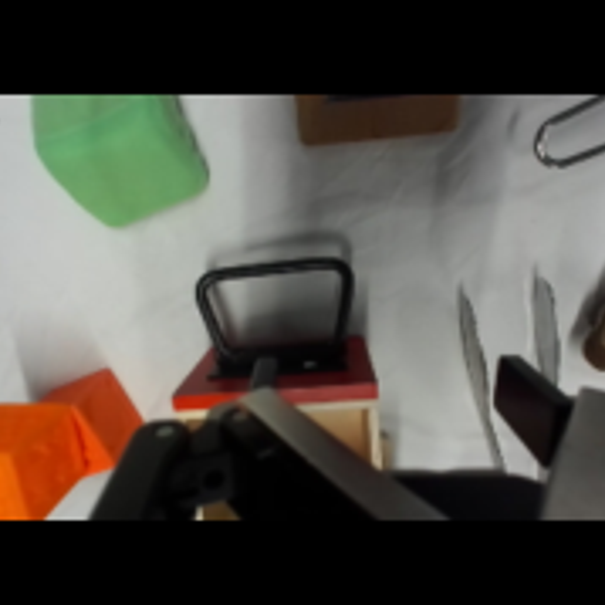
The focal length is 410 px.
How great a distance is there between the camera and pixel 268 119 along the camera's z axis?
10.56 inches

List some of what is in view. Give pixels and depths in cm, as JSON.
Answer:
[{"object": "handle", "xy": [278, 316], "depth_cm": 30.8}]

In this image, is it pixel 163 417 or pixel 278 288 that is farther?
pixel 163 417

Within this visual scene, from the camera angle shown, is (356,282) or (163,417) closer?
(356,282)

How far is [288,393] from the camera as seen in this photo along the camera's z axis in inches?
9.06

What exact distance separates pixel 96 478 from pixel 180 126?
30.5cm

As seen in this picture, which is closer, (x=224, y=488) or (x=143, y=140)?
(x=224, y=488)

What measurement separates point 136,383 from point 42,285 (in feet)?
0.33

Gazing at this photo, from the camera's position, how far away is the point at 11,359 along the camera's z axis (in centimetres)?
32.7

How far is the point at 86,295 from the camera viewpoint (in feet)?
1.01

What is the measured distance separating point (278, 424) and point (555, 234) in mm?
271

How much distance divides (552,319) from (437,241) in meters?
0.09

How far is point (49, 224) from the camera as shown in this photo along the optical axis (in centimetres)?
29.3

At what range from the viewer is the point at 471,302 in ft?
0.99

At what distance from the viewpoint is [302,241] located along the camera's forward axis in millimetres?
291

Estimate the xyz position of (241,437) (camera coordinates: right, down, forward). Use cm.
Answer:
(-1.5, 3.4, 10.1)

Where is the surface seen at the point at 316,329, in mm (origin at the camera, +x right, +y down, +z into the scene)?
(10, 21, 311)

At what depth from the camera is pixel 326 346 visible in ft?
0.87
